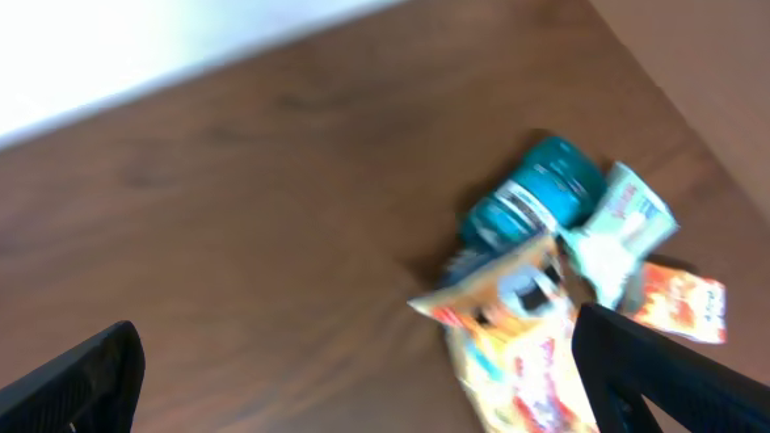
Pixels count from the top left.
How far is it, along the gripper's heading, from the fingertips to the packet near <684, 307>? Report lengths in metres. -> 0.227
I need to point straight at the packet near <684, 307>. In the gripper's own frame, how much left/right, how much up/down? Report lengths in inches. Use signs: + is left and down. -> -11.7, 6.8
